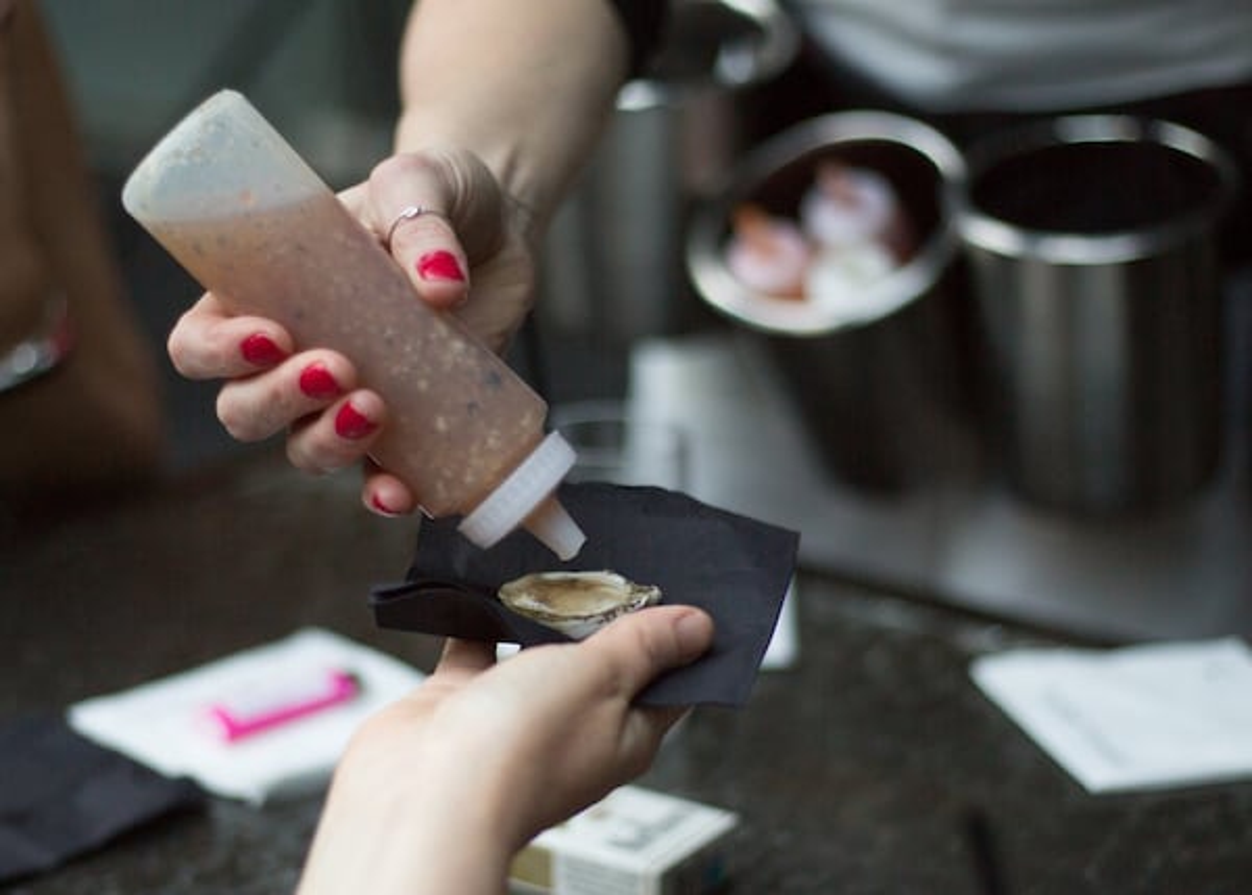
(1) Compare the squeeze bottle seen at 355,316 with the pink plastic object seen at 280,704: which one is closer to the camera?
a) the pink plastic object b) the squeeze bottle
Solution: b
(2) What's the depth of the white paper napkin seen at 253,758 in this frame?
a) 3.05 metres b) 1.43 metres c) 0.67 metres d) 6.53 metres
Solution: b
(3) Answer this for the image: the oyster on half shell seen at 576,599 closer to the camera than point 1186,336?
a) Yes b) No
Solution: a
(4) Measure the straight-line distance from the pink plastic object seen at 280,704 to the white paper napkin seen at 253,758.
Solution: 0.04 metres
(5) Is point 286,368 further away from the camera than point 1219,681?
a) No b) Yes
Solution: a
